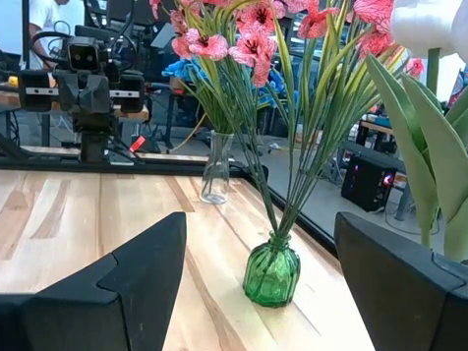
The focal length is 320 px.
the green vase span across = 6.4 centimetres.
